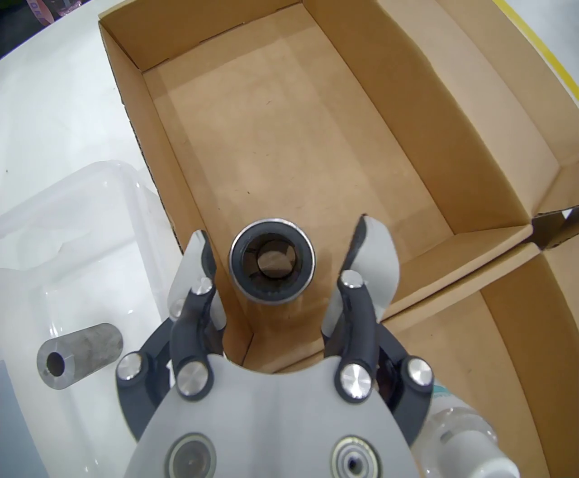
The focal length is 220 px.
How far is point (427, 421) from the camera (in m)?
0.095
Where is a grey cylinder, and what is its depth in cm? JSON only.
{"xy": [80, 355], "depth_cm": 15.2}
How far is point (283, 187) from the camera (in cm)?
20.4
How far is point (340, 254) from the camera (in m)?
0.192
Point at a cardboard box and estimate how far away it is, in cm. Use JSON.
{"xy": [290, 135], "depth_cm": 21.1}
